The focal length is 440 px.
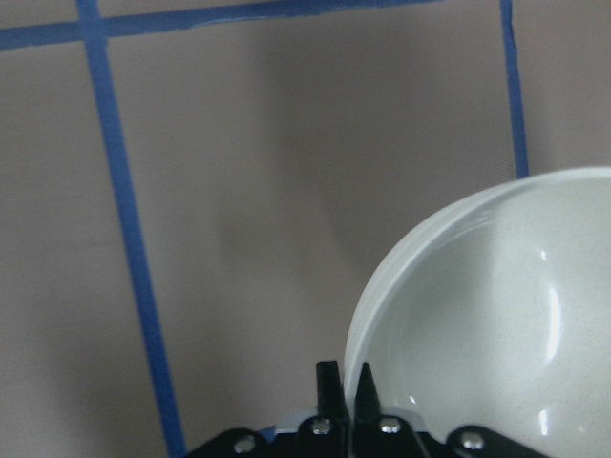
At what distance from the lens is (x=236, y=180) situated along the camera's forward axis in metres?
0.24

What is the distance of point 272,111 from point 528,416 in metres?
0.20

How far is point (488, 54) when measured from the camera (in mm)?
276

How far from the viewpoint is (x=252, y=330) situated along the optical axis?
252mm

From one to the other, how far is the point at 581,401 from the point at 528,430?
2.9 centimetres

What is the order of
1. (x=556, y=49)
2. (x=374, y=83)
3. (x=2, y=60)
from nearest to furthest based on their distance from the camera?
(x=2, y=60), (x=374, y=83), (x=556, y=49)

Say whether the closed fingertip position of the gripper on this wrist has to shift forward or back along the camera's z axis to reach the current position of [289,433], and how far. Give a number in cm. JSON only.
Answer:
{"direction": "back", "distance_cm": 4.3}

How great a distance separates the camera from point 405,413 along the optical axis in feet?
0.69

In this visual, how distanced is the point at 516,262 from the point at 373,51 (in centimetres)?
14.2

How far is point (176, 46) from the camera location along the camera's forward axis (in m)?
0.23

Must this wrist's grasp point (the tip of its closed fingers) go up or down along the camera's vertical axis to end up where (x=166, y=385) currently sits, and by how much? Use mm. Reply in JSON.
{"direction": "down", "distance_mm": 28}

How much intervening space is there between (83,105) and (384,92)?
0.537ft

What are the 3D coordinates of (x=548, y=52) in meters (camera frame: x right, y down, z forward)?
(0.156, -0.115, 0.286)

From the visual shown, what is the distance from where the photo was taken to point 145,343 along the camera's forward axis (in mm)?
238

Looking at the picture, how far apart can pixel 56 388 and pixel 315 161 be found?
18.3cm

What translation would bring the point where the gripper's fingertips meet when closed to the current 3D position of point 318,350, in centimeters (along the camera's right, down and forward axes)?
(-0.6, 1.3, 10.1)

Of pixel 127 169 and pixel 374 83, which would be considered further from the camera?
pixel 374 83

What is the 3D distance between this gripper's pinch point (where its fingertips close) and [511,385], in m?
0.10

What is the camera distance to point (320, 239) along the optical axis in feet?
0.85

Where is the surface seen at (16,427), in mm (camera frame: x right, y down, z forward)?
(-149, 101, 226)

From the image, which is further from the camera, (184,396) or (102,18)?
(184,396)

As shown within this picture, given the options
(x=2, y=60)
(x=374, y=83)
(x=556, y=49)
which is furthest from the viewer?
(x=556, y=49)

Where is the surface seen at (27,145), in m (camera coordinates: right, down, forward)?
(-0.139, -0.042, 0.218)

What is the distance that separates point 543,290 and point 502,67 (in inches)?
5.83

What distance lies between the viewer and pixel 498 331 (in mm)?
215

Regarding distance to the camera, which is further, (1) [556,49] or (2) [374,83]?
(1) [556,49]

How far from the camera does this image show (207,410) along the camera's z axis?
9.77 inches
